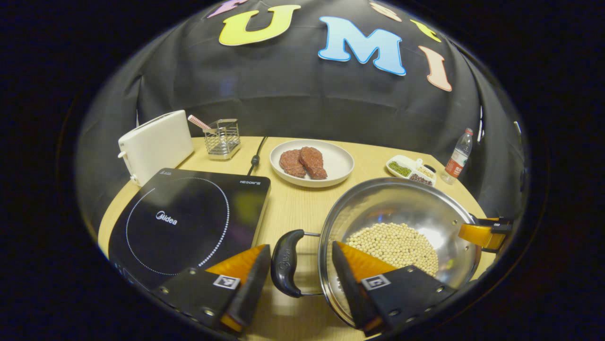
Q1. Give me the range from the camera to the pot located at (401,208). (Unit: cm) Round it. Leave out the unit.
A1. 22

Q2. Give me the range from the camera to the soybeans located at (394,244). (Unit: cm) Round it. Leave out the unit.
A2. 19

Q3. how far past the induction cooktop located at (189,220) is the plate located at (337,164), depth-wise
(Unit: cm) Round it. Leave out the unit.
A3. 25

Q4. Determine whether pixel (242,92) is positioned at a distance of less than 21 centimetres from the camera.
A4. No

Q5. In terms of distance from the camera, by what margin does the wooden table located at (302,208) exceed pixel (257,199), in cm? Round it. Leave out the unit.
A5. 6

